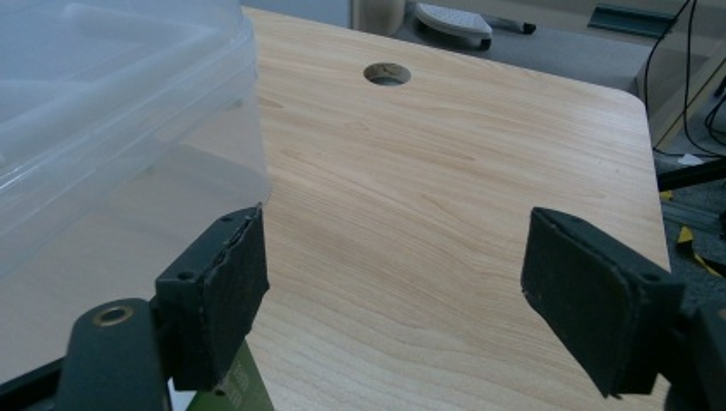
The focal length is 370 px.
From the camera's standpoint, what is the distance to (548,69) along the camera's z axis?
5.386ft

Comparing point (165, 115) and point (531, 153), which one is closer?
point (165, 115)

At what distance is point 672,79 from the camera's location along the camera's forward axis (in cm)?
122.2

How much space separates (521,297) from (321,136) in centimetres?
19.4

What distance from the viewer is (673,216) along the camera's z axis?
1.043m

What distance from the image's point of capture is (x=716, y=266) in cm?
92.2

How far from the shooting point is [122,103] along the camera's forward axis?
0.135 metres

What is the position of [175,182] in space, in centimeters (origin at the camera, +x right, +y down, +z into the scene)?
(-8.9, -1.1, 17.7)

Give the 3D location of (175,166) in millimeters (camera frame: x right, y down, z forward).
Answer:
(-88, -18, 175)

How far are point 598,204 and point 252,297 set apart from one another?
269 millimetres

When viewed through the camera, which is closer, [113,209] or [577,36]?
[113,209]

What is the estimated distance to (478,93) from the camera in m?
0.369

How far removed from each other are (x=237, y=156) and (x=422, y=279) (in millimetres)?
129

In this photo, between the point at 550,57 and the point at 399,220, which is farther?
the point at 550,57

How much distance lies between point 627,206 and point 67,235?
13.05 inches

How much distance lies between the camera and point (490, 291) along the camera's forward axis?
0.712 feet

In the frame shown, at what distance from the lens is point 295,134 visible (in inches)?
12.33

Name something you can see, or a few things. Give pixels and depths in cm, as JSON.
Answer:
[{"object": "box", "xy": [112, 110], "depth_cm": 13.2}]
